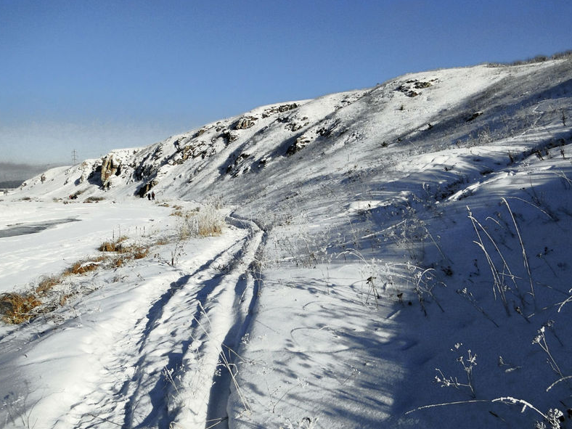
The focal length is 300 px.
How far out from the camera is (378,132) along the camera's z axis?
27514 mm

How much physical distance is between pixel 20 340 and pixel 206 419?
11.6ft

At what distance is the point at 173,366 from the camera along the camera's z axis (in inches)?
130

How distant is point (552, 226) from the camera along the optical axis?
3.67m

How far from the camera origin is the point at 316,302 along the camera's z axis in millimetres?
4070

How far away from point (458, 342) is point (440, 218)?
3341 millimetres

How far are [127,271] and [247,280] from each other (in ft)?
10.5

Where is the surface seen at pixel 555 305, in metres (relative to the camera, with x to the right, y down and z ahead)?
(2.30, 0.77, 2.56)

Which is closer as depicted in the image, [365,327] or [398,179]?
[365,327]

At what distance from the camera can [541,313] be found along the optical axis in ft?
8.45

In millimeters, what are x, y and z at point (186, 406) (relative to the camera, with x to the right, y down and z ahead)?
(-875, 1674, 2674)

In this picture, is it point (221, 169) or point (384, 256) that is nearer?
point (384, 256)

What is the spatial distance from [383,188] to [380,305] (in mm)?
7309

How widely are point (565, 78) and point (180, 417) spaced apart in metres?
26.1

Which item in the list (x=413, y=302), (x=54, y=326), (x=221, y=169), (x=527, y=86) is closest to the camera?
(x=413, y=302)

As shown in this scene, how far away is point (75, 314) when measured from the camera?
15.5 feet

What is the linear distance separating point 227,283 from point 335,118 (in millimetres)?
34768

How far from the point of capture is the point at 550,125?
10.6 m

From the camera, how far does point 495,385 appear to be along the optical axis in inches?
82.4

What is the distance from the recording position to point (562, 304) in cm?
229

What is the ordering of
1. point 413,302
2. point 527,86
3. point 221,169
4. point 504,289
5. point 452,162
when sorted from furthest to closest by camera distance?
point 221,169 → point 527,86 → point 452,162 → point 413,302 → point 504,289

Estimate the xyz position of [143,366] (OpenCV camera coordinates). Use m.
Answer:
(-1.59, 1.69, 3.38)

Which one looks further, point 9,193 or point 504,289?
point 9,193
